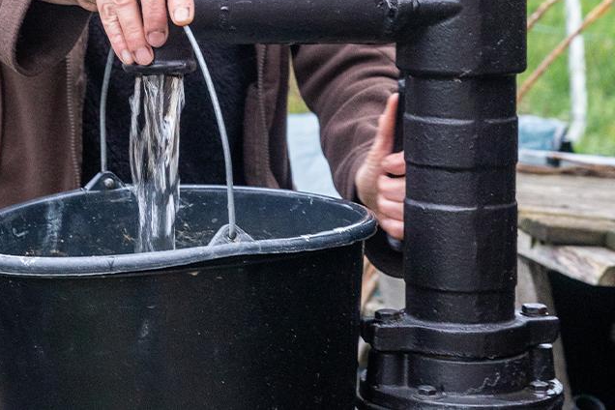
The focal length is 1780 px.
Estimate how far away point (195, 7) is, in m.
1.36
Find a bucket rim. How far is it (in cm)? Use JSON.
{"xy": [156, 257], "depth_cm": 128.0}
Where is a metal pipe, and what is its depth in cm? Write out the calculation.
Position in the image: (315, 4)
Endpoints: (195, 8), (456, 2)
Size in pixels = √((456 - 195)² + (8 - 2)²) = 261 px
Actual size ≈ 20.1 cm
Depth = focal length × actual size / size in pixels = 1780 × 20.1 / 261 = 137.1 cm
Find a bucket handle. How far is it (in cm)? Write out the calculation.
Position in the image: (214, 106)
Endpoints: (107, 56), (235, 207)
Size in pixels = √((235 - 107)² + (207 - 56)²) = 198 px
Actual size ≈ 15.1 cm
Depth = focal length × actual size / size in pixels = 1780 × 15.1 / 198 = 135.7 cm
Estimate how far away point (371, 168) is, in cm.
168.7
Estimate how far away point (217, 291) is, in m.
1.31
